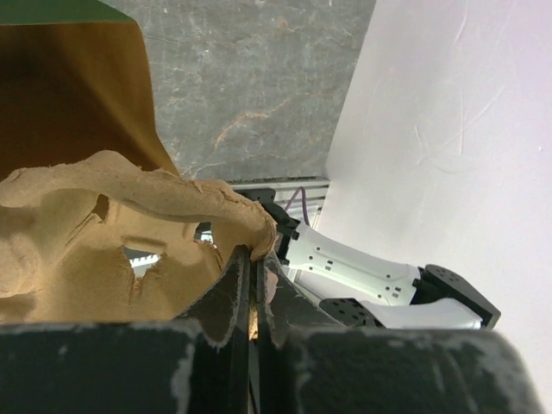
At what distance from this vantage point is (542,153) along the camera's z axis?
2.120ft

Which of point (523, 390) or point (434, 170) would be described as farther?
point (434, 170)

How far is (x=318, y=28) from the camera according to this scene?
65.9 centimetres

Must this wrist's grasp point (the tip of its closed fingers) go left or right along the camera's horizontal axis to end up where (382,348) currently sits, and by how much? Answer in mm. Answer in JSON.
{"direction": "right", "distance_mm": 18}

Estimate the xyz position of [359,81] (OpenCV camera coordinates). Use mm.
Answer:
(182, -277, 831)

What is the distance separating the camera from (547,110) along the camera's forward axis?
2.090 feet

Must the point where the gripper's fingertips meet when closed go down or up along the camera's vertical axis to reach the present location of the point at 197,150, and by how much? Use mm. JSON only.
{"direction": "up", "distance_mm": 106}

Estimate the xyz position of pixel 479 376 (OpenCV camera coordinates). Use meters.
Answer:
(0.017, 0.014, 0.032)

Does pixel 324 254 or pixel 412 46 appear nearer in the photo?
pixel 324 254

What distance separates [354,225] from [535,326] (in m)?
0.39

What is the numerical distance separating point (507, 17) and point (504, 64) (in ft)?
0.25

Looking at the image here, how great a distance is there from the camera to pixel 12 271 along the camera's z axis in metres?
0.14

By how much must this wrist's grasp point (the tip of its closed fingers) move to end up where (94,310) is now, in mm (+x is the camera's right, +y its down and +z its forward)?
(-72, 27, 12)

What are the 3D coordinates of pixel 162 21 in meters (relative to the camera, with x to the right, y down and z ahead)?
(-0.138, -0.226, 0.445)

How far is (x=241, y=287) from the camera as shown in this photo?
3.92 inches

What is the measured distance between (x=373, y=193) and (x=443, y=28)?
0.35 meters

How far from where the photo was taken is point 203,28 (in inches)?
19.32

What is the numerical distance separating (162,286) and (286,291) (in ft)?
0.30

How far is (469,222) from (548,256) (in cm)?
13.3

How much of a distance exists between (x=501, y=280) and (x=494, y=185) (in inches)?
6.89

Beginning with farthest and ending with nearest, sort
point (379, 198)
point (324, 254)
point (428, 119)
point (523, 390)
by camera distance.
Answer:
point (379, 198)
point (428, 119)
point (324, 254)
point (523, 390)

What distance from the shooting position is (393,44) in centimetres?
78.0

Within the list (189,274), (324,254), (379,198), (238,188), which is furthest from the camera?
(379,198)

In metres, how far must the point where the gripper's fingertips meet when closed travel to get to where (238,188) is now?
0.53

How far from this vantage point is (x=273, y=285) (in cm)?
10.0

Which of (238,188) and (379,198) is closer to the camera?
(238,188)

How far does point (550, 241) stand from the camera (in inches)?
25.52
